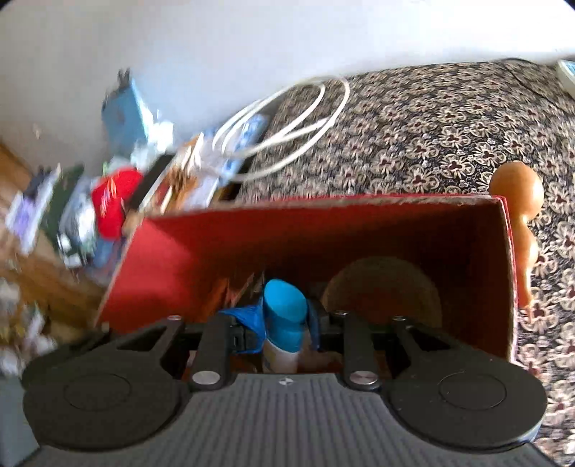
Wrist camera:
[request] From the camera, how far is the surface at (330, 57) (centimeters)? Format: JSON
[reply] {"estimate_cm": 43.3}
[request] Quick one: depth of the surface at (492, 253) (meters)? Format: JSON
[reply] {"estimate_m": 0.104}
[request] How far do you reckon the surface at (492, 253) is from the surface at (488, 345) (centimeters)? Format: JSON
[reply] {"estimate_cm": 4.5}
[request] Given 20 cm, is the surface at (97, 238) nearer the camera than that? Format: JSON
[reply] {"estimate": false}
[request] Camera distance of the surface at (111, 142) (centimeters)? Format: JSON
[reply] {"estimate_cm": 70.4}
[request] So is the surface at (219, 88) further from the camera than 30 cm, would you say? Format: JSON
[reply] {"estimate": true}
